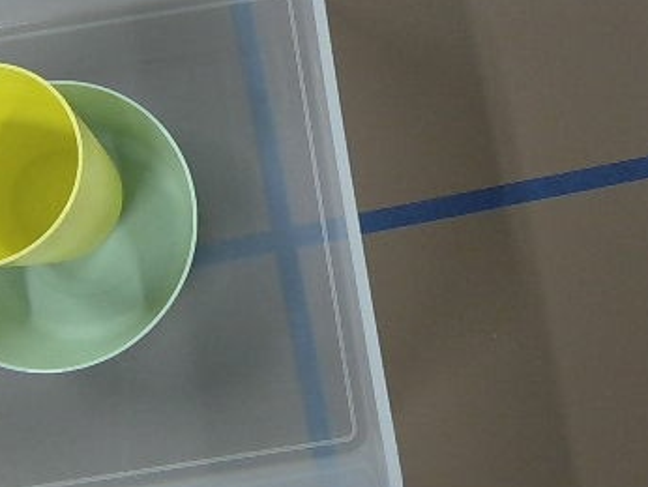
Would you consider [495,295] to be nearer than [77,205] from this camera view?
No

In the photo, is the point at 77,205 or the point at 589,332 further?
the point at 589,332

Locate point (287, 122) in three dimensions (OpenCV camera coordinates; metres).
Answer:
(-0.017, -0.056, 0.403)

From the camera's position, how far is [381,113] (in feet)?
1.316

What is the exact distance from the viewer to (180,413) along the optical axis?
1.299 feet

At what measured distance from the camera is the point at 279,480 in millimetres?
378

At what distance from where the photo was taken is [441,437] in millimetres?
389

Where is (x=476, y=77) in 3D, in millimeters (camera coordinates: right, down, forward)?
(71, -77, 400)

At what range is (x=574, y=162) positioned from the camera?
39.4 cm

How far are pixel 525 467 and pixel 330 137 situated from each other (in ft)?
0.579

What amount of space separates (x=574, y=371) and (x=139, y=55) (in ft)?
0.811

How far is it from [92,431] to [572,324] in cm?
21.9

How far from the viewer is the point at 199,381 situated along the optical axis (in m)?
0.397

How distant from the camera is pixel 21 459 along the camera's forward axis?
15.68 inches

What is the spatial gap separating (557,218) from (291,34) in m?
0.150

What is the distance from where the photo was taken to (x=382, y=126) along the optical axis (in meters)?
0.401

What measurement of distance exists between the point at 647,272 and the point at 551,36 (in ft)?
0.383

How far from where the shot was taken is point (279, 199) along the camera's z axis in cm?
40.1

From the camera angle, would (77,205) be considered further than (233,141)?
No

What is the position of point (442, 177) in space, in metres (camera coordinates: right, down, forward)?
(0.055, -0.031, 0.397)

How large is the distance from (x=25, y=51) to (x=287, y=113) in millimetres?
130
